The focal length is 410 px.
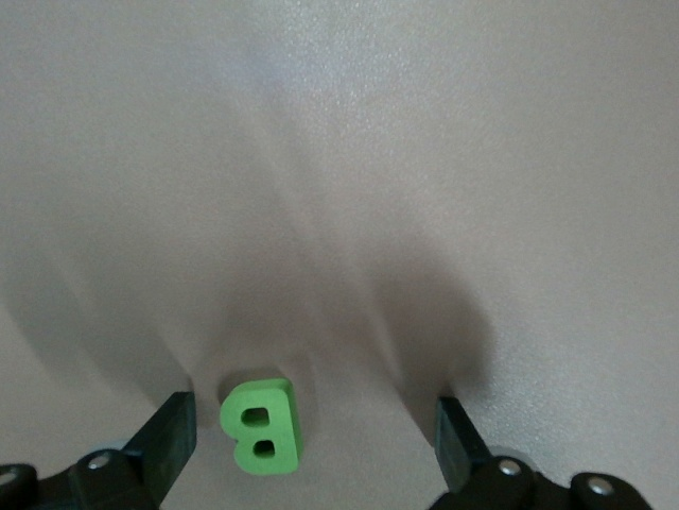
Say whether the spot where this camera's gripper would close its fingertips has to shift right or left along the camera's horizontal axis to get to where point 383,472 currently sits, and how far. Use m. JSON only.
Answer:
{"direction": "right", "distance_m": 0.025}

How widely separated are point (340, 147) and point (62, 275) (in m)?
0.10

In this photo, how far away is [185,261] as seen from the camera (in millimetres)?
139

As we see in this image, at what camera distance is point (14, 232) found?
0.457 feet

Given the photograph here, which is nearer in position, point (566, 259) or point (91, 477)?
point (91, 477)

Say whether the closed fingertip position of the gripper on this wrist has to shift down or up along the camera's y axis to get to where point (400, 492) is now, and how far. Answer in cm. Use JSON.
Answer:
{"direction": "down", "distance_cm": 2.3}

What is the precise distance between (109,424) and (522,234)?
0.525 ft

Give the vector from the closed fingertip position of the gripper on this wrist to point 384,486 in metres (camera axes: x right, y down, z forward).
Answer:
(0.026, 0.020, -0.015)

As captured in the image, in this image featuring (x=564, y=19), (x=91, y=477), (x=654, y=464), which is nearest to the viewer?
(x=91, y=477)

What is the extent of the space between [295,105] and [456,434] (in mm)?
113

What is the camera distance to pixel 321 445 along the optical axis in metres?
0.15

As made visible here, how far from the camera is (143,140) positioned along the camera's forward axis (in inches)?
5.23

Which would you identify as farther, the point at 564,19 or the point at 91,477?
the point at 564,19

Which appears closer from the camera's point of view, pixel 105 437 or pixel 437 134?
pixel 437 134

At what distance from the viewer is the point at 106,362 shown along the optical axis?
5.74 inches

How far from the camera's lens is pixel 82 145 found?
134 mm

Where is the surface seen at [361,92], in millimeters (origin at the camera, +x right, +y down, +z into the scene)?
(6, -52, 128)

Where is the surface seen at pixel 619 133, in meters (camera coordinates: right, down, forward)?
(0.086, -0.039, 0.127)

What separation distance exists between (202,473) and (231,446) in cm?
1.6

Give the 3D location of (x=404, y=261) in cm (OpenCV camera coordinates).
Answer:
(2.0, 0.1, 13.6)

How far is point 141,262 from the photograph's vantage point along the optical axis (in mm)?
139

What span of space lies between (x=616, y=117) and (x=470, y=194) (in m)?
0.05

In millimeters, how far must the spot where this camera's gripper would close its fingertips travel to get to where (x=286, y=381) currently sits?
31

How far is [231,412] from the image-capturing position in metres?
0.14

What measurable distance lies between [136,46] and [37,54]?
0.105 feet

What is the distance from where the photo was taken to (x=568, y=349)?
13.8cm

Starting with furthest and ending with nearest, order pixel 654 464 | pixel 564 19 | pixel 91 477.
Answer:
1. pixel 654 464
2. pixel 564 19
3. pixel 91 477
